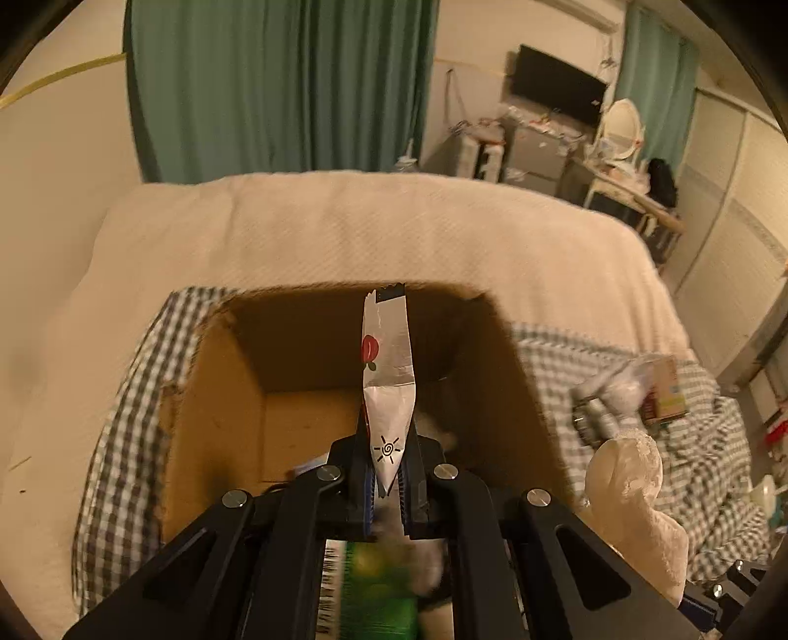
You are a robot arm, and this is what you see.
Q: Would a depth camera at this viewpoint give the green packet at (x=379, y=591) a lesser depth reading than the silver snack sachet at (x=387, y=374)?
A: yes
B: no
A: B
Q: If the photo is trimmed a little at a time from the bottom, which of the silver snack sachet at (x=387, y=374) or the green packet at (x=379, y=591) gets cut off first?
A: the silver snack sachet
B: the green packet
A: B
